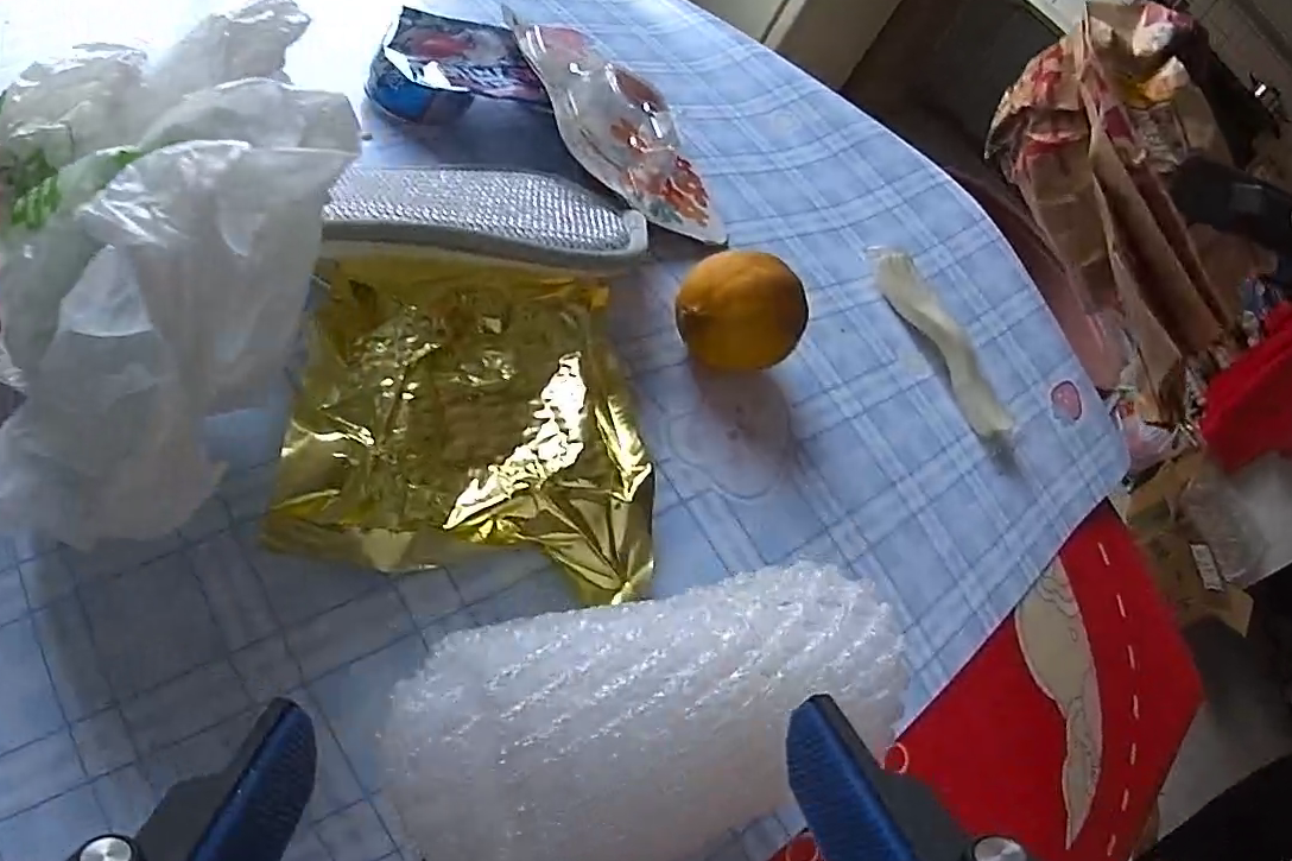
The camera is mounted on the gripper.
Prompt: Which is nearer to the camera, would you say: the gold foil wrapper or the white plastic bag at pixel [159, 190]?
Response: the white plastic bag

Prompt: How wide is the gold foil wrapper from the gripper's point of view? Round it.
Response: 0.11 m

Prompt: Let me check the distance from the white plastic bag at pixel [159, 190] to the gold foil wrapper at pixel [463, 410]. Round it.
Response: 0.12 m

